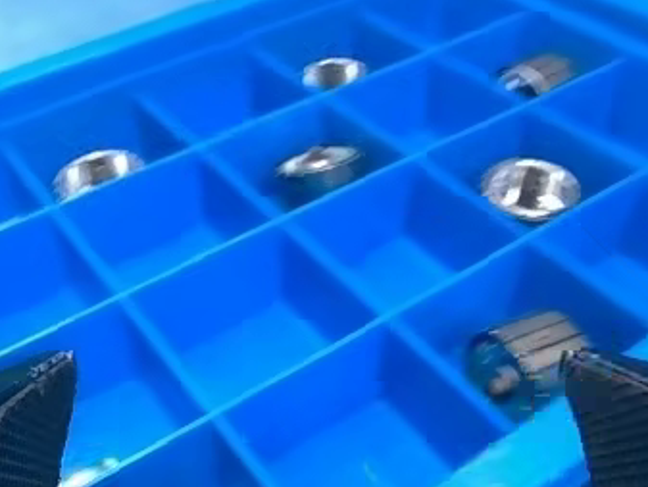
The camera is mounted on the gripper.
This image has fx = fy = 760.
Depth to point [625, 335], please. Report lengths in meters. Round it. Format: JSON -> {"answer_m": 0.22}
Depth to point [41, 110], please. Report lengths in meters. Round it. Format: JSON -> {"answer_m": 0.28}
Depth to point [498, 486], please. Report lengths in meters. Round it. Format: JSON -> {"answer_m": 0.16}
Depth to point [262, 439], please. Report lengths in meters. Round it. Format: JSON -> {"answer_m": 0.21}
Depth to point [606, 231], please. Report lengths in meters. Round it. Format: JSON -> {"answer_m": 0.27}
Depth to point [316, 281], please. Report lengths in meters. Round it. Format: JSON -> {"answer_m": 0.24}
